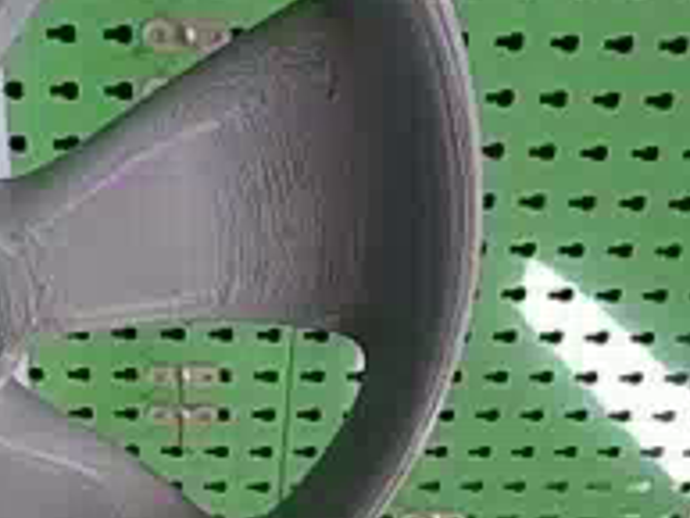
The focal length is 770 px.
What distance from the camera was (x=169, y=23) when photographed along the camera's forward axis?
66.3cm

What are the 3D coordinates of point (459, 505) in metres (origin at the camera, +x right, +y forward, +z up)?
(0.129, 0.937, -0.290)

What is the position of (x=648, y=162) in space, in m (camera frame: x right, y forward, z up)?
(0.282, 0.803, 0.091)

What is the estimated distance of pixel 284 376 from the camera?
826 mm

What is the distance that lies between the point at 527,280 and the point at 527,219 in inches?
2.61

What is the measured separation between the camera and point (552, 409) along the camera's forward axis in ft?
2.963

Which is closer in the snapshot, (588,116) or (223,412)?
(588,116)

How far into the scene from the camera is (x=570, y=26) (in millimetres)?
736

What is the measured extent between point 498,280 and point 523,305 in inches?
1.68

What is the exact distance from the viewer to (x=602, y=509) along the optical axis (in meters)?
0.977

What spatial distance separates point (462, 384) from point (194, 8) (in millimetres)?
482

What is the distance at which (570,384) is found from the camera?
35.19 inches

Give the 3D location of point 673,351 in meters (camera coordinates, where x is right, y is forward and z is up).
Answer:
(0.342, 0.898, -0.100)

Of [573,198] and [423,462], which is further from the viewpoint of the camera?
[423,462]

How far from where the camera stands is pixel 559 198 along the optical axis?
80.0cm

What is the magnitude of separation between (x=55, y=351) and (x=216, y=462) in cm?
22.3

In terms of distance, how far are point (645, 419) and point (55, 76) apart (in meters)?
0.731

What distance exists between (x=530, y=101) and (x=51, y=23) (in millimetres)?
439

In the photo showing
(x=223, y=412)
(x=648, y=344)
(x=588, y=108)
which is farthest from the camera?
(x=648, y=344)

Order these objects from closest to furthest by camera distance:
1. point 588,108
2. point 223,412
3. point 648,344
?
1. point 588,108
2. point 223,412
3. point 648,344

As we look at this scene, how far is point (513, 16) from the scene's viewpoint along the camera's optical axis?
722 millimetres

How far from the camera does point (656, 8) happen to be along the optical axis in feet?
2.442

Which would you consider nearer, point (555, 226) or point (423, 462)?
point (555, 226)
